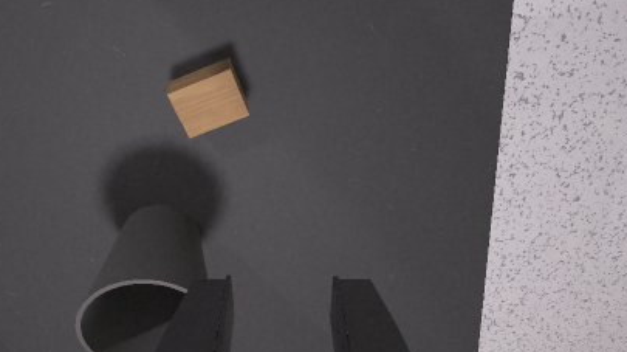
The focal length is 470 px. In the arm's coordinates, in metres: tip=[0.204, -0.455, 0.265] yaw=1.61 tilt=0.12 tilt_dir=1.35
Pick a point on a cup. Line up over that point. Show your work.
Cup: at (140, 309)
Going straight down, the gripper lands at: (240, 46)
Gap right in the picture: about -0.087 m
Gap up in the picture: about -0.170 m
Picture right, in the arm's axes = (cos(yaw), sin(yaw)) = (cos(1.61), sin(1.61)) = (-0.039, 0.999)
Picture up, in the arm's axes = (-sin(yaw), cos(yaw)) = (-0.999, -0.039)
Move = gap right * picture right + gap up * picture up = -0.087 * (-0.039, 0.999) + (-0.170) * (-0.999, -0.039) = (0.173, -0.080) m
Target = tip + move = (0.204, -0.455) + (0.173, -0.080) = (0.377, -0.535) m
Length of the move = sqrt(0.173^2 + (-0.080)^2) = 0.191 m
Already lined up (within 0.02 m)? 0.191 >= 0.02, so no
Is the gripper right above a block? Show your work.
Block: at (208, 98)
Going straight down, the gripper lands at: (240, 46)
Gap right in the picture: about -0.023 m
Gap up in the picture: about -0.023 m
Picture right, in the arm's axes = (cos(yaw), sin(yaw)) = (cos(1.61), sin(1.61)) = (-0.039, 0.999)
Picture up, in the arm's axes = (-sin(yaw), cos(yaw)) = (-0.999, -0.039)
Move = gap right * picture right + gap up * picture up = -0.023 * (-0.039, 0.999) + (-0.023) * (-0.999, -0.039) = (0.024, -0.022) m
Target = tip + move = (0.204, -0.455) + (0.024, -0.022) = (0.228, -0.477) m
Length of the move = sqrt(0.024^2 + (-0.022)^2) = 0.033 m
Lined up (within 0.02 m)? 0.033 >= 0.02, so no
